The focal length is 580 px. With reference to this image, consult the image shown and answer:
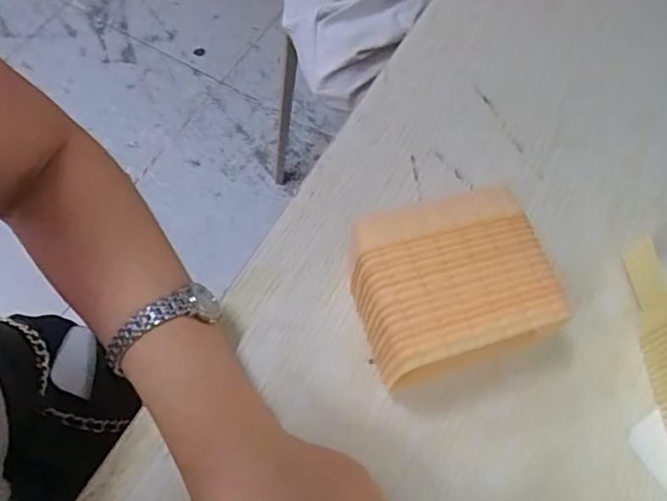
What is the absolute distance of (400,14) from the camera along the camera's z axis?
653 millimetres

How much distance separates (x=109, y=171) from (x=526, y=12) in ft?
1.121

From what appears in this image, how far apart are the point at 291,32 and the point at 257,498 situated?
0.614m

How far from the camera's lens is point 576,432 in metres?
0.331

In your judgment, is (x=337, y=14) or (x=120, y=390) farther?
(x=337, y=14)

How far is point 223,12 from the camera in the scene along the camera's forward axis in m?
1.426

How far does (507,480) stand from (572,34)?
33.0cm

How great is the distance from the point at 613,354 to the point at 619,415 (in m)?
0.038

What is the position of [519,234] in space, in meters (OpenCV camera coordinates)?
(0.101, -0.009, 0.313)

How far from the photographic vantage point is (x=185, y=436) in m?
0.279

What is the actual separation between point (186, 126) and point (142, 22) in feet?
1.184

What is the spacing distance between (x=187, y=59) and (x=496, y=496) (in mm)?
1310

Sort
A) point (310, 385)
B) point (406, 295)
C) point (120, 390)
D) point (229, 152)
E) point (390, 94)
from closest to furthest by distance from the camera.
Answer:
1. point (406, 295)
2. point (310, 385)
3. point (390, 94)
4. point (120, 390)
5. point (229, 152)

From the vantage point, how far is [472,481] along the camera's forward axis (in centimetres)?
31.9

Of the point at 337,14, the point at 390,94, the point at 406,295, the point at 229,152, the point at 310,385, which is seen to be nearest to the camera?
the point at 406,295

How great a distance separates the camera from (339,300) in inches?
14.16

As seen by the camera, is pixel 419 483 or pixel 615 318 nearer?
pixel 419 483

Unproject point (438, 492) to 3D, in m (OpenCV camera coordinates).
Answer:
(0.057, 0.132, 0.316)

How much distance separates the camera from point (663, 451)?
32.7 centimetres

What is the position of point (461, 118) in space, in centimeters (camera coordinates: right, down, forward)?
(9.4, -9.7, 42.3)

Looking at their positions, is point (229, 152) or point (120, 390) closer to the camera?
point (120, 390)

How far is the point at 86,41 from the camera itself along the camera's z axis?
1409 mm

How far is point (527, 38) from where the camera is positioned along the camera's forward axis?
44.6 cm
